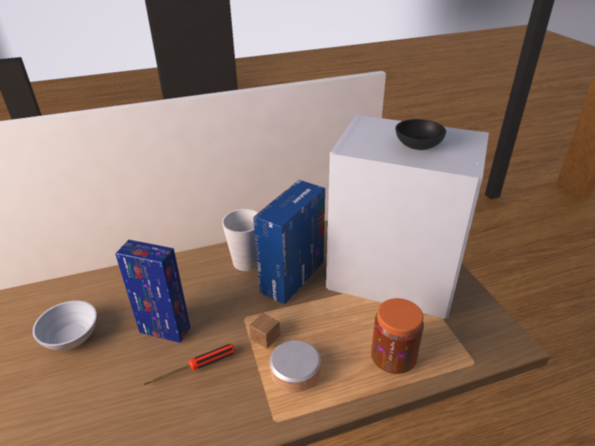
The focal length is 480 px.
Estimate the real-world distance between the box at (154, 289) and the cube at (265, 330). 20.2 centimeters
So how far away from us is the can at (295, 366) in this picture? 78.4 centimeters
In terms of distance from the camera, does the spot at pixel (320, 264) exceed the screwdriver at (204, 360)? Yep
Give me the range from the camera to the spot at pixel (390, 180). 78.5 centimeters
what depth is the box at (154, 289) at 80.4 centimeters
What is the distance between the camera and the cube at (265, 330)? 84.2 centimeters
depth of the spot at pixel (559, 317) 207.0 centimeters
